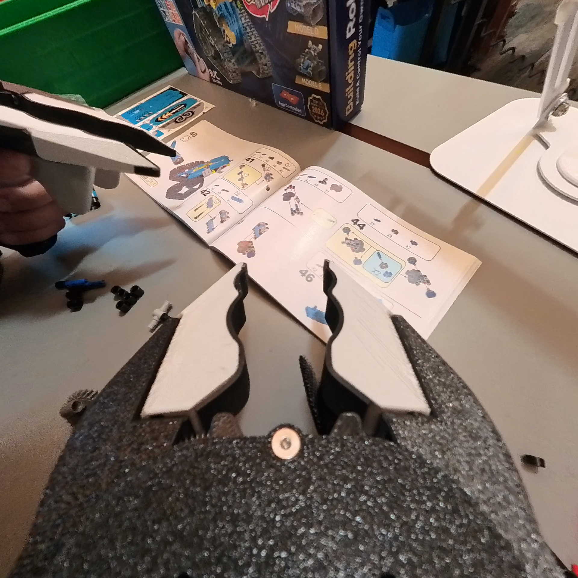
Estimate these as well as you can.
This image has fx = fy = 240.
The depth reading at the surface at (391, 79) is 32.6 cm.
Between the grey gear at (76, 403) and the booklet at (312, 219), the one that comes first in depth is the grey gear.
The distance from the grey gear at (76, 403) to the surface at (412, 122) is 39.7 cm.
